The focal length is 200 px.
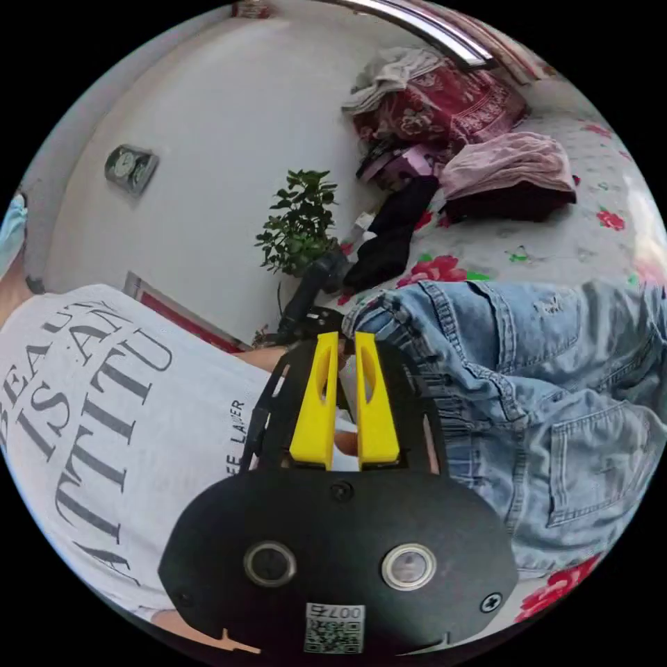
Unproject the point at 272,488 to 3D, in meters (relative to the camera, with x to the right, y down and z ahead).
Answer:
(-0.017, 0.041, 0.044)

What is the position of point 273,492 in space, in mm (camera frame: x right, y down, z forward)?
(-16, 42, 43)

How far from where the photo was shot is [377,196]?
3.612ft

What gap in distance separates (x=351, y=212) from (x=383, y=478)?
4.678ft

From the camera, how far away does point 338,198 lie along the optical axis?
107.8cm

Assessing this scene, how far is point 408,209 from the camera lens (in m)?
0.725

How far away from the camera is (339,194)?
1064 mm

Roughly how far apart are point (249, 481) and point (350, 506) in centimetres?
2.9

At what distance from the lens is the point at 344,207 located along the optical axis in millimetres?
1117

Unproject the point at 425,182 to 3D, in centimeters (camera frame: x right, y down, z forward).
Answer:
(44.3, -74.7, 67.5)

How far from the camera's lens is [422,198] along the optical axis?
0.695m

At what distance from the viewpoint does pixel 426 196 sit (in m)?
0.689

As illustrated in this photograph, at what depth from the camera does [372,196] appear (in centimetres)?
109.9

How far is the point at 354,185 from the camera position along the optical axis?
104.3cm
